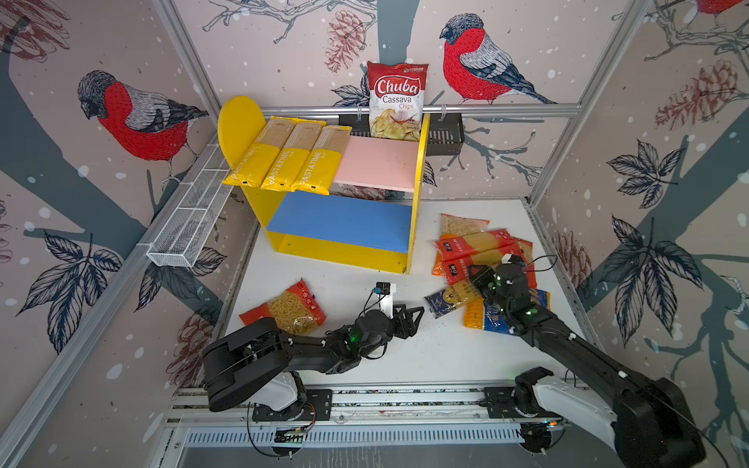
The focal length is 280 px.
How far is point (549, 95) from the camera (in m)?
0.923
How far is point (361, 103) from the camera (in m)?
0.966
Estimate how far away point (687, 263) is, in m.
0.626
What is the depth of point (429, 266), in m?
1.017
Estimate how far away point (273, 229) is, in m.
0.953
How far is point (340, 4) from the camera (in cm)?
75.6
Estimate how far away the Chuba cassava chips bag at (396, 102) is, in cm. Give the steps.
Opposite edges: (368, 100), (423, 103)
Physical size ≈ 17.0 cm
Size in pixels = sqrt((423 - 368)^2 + (103 - 100)^2) = 55 px
Distance from the camera = focal length * physical size / size in pixels = 280 * 17.0 / 55 = 86.5 cm
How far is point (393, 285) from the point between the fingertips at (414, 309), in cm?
11.8
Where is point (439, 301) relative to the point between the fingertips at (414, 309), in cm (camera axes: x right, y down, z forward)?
9.1, 0.3, 9.0
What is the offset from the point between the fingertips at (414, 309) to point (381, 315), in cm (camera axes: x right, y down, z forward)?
-9.2, -3.2, -15.8
